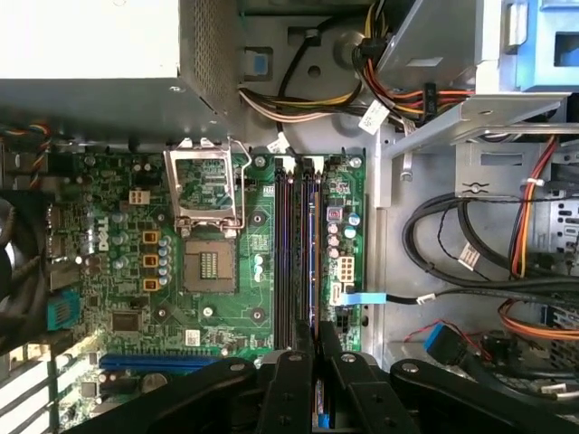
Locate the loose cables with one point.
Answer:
(471, 244)

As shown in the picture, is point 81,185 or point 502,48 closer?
point 502,48

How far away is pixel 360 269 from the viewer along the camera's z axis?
27.5cm

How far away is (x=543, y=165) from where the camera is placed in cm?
22.0

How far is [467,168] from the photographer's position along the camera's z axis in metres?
0.226

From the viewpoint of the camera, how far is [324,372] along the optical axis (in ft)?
0.404

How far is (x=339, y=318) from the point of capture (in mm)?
274

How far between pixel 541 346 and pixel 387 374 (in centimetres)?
24.2

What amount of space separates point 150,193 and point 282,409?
0.229m

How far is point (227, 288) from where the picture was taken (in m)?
0.276

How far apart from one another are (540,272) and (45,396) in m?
0.383

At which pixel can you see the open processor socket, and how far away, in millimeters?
[211,263], 277 millimeters

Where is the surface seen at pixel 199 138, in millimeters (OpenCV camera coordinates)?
(-63, -57, 247)

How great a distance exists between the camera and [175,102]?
0.162 m

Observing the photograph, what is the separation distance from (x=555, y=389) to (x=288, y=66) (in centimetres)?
27.3

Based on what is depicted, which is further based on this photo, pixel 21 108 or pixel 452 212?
pixel 452 212

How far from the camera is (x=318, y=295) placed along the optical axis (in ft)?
0.886

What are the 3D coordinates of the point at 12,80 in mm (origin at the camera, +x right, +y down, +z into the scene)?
(-105, -53, 133)

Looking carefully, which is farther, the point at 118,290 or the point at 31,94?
the point at 118,290
